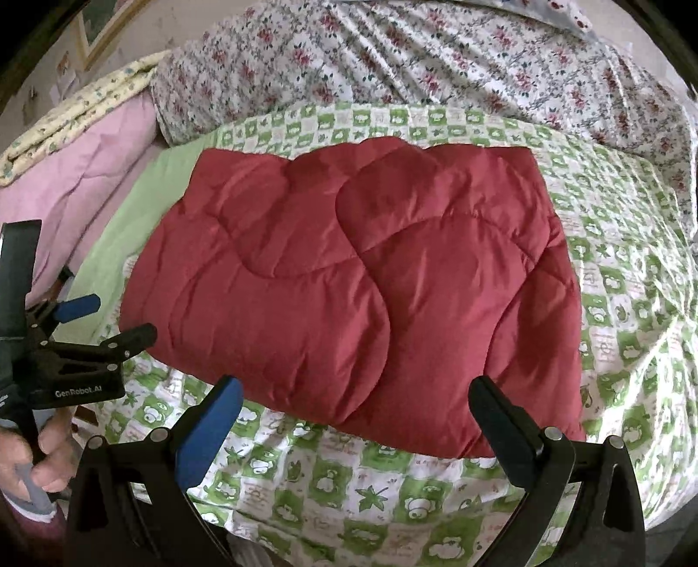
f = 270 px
Compared with the spot at pixel (447, 467), is the spot at pixel (148, 194) closer to the camera? (yes/no)
No
I'd like the distance from the camera to the spot at pixel (371, 468).
Looking through the camera, the spot at pixel (371, 468) is about 18.3 cm away.
I want to know how far the spot at pixel (347, 320) is from the camera.
The depth of the spot at pixel (347, 320) is 17.0 cm.
